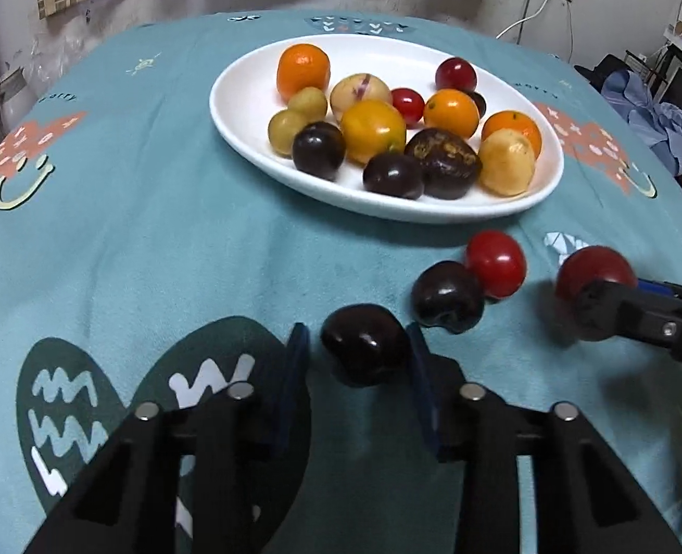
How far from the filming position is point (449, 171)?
15.4 cm

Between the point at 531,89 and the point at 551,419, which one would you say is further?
the point at 531,89

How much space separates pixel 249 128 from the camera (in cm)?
18.4

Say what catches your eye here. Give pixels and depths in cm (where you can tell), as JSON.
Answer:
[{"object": "dark cherry", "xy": [366, 351], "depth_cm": 10.9}, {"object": "red cherry", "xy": [496, 263], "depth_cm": 13.1}, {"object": "white oval plate", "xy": [251, 138]}]

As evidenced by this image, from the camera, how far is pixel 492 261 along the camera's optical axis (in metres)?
0.131

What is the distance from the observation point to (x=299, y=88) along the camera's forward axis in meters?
0.192

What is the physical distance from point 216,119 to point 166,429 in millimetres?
151

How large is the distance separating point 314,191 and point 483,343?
0.102 m

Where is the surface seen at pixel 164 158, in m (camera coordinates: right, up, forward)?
(-0.115, 0.073, 0.173)

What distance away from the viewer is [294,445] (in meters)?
0.105

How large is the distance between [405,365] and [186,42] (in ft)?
1.471

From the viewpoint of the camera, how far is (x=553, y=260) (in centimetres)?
16.1

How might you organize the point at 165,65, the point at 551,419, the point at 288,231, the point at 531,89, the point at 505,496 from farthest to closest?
the point at 531,89, the point at 165,65, the point at 288,231, the point at 551,419, the point at 505,496

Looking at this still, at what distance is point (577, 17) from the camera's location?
0.640 metres

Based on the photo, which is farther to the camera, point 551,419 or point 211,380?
point 211,380

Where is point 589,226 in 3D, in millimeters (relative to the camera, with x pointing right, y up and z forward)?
(182, 33, 181)

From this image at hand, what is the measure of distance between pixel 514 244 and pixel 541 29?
1.229 m

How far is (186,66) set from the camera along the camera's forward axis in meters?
0.255
